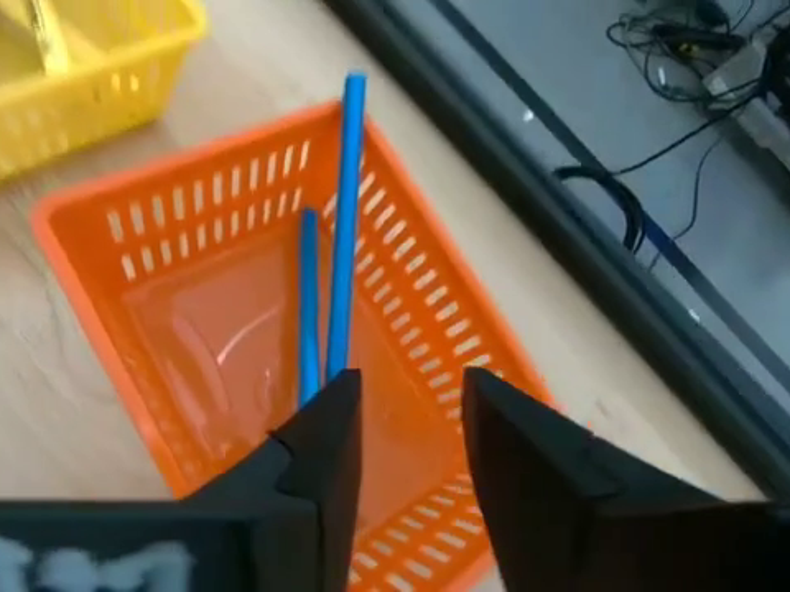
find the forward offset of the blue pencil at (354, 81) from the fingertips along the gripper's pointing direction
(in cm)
About 10.2 cm.
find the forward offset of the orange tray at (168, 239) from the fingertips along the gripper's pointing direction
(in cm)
About 8.7 cm.
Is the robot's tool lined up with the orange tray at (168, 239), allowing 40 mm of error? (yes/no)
No.
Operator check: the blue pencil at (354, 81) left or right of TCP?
Left.
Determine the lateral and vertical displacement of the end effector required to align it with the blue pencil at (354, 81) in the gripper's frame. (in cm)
Left by 1.3 cm / up by 6.2 cm.
